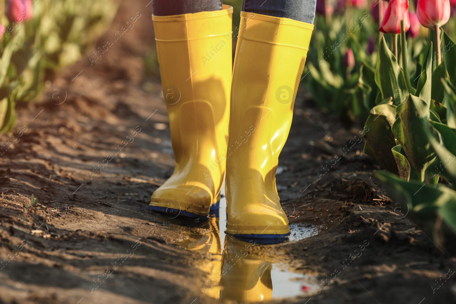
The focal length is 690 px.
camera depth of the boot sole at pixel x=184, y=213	115.3 cm
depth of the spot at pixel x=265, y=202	109.8 cm
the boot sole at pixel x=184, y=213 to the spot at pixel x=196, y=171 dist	7.9 cm
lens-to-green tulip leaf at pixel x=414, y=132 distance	97.8 cm
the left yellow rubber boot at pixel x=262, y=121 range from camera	109.8 cm
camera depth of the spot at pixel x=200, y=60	115.9 cm
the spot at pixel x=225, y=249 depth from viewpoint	104.1 cm
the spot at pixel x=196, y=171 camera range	118.4 cm
